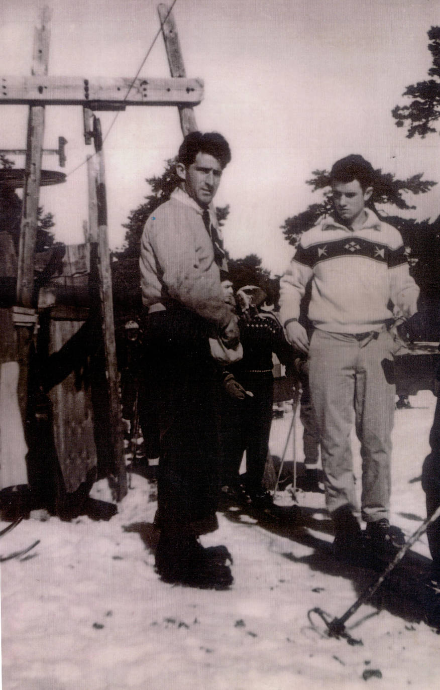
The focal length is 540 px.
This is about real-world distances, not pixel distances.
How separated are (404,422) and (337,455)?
1342 mm

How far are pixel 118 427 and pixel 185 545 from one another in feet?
5.72

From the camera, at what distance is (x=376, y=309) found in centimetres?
275

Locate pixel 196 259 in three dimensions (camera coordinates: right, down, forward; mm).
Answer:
(-107, -390, 2467)

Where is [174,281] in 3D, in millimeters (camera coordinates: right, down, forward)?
(-208, -285, 2436)

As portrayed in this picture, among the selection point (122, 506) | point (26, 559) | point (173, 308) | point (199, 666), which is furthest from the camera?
point (122, 506)

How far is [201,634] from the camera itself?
7.31 feet

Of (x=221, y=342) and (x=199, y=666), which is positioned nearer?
(x=199, y=666)

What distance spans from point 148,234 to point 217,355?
2.21ft

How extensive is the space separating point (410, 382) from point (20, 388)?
256 centimetres

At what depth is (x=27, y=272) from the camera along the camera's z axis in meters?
3.85

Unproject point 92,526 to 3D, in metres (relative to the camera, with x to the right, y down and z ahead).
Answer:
(-0.86, 1.23, 3.65)

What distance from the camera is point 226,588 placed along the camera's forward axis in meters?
2.59

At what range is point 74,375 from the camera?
13.1ft

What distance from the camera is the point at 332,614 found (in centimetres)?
235

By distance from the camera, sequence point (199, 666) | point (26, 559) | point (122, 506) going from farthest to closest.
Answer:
point (122, 506), point (26, 559), point (199, 666)

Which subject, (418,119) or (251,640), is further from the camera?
(418,119)

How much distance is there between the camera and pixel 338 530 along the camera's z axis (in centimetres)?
284

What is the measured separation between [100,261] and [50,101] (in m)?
1.15

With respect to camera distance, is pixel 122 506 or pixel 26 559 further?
pixel 122 506

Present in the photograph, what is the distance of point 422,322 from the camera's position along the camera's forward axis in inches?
109

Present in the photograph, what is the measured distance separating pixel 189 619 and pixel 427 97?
294cm

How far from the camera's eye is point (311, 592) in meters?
2.55
